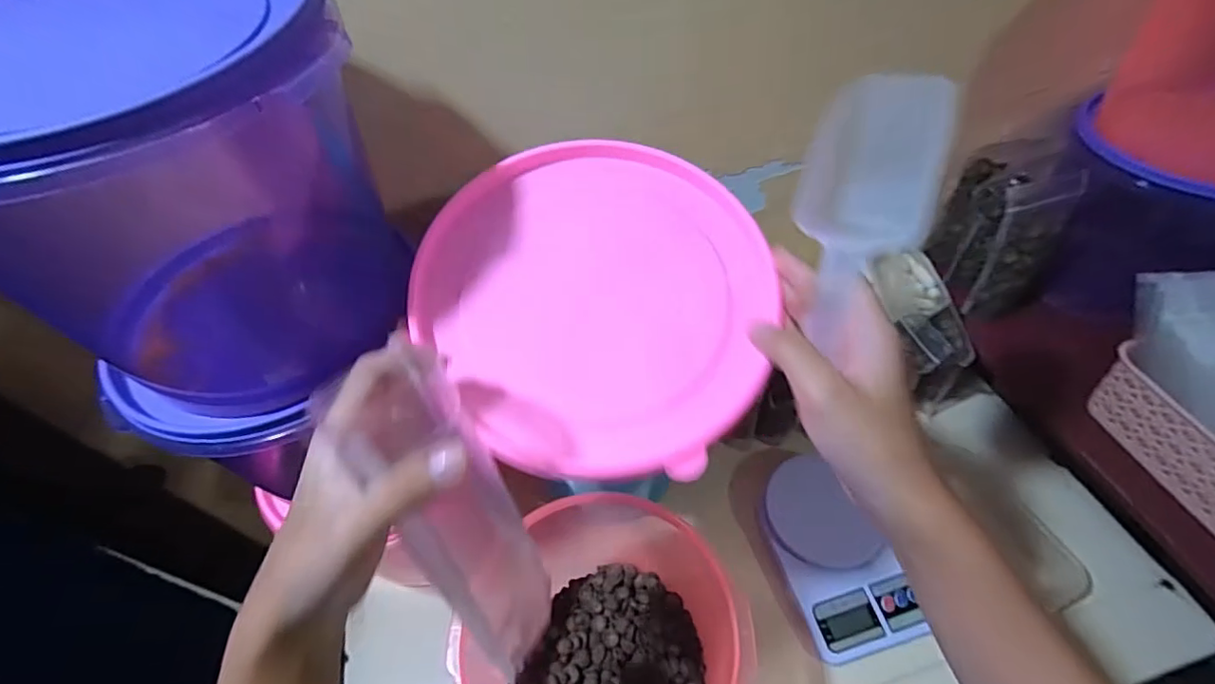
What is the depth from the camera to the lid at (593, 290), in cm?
31.1
